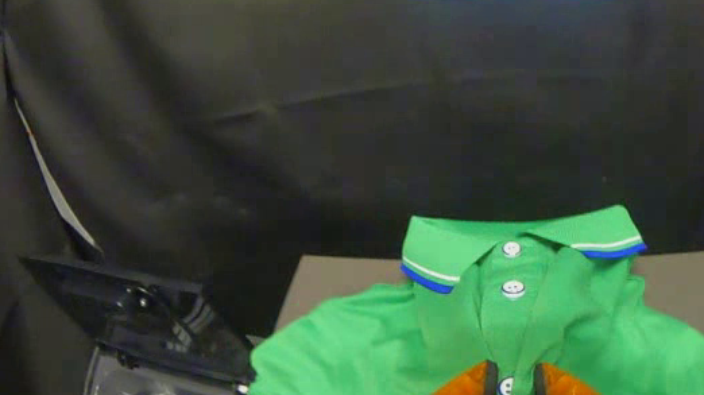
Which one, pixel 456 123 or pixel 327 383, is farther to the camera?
pixel 456 123

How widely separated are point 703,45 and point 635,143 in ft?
0.88

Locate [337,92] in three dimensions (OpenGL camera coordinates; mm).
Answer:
(-34, 214, -789)

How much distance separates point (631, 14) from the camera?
22.75 inches

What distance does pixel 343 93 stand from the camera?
789mm

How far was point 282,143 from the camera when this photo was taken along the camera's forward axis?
854mm

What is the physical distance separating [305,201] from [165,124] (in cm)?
35.0

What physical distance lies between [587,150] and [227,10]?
2.478 ft

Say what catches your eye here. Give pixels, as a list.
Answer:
- green polo shirt (409, 363)

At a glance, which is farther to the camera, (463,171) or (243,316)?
(243,316)

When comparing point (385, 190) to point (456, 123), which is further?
point (385, 190)

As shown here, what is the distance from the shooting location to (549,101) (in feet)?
2.36

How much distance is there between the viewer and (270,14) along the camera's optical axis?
0.72m

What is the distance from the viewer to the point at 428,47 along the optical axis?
71.9cm

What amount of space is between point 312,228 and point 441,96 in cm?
42.0

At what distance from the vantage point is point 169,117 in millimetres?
832

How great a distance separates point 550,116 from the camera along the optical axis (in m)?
0.74

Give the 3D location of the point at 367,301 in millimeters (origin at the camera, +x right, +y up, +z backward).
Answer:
(8, -84, -311)
